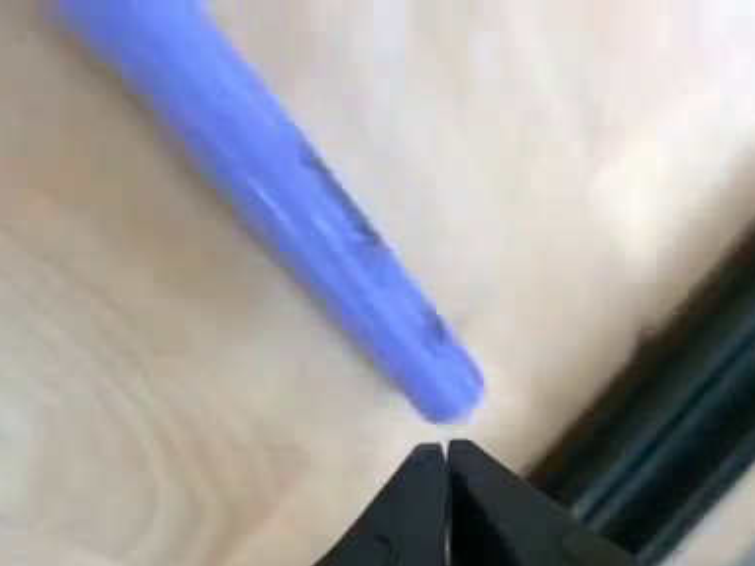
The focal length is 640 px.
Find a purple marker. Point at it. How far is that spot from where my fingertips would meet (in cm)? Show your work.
Where the fingertips would meet: pixel (439, 464), depth: about 10.9 cm
Purple marker: pixel (276, 187), depth: about 11.2 cm
Forward = object depth - fingertip depth = 11.2 - 10.9 = 0.3 cm
Right of the fingertips: about -2.8 cm
Down from the fingertips: about -4.8 cm
Straight-line distance = sqrt(forward^2 + right^2 + down^2) = sqrt(0.3^2 + (-2.8)^2 + (-4.8)^2) = 5.6 cm
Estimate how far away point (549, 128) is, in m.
0.141
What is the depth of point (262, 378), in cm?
13.4
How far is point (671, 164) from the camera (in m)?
0.164
